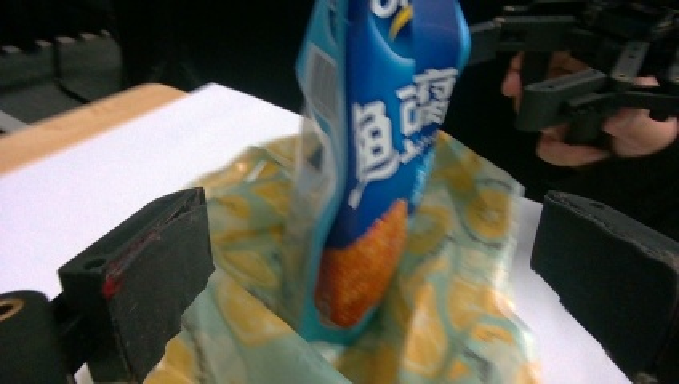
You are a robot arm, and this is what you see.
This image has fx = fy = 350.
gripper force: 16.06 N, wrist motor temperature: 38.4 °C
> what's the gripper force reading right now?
the gripper force is 16.06 N.
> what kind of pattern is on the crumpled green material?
it has a print of yellow and orange citrus-like fruit.
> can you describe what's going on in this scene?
a blue snack package with white asian characters is standing in or on a crumpled green bag with a yellow fruit print, on a white surface. black gripper jaws are on both sides, and a hand is near some black mechanical parts at the upper right.
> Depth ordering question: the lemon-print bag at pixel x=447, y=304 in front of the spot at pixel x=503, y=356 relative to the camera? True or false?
false
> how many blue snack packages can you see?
just one
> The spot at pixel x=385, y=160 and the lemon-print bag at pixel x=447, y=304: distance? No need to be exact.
4 inches
